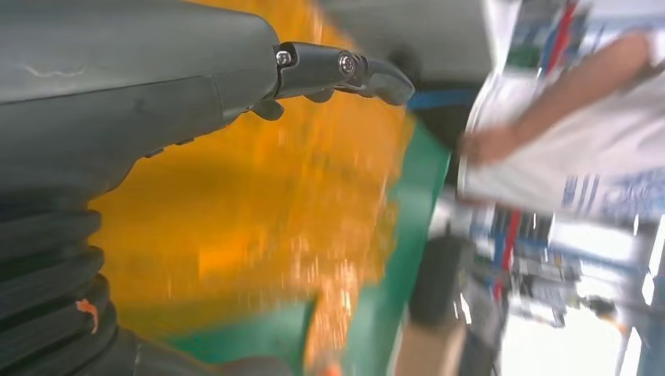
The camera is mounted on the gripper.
Between the spot at pixel x=111, y=251 and the spot at pixel x=448, y=269, which is at greater depth?
a) the spot at pixel x=111, y=251
b) the spot at pixel x=448, y=269
Answer: b
How much is the distance from the spot at pixel x=448, y=269 to the spot at pixel x=111, y=251?
a) 81.7 cm
b) 37.7 cm
c) 17.4 cm
Answer: a
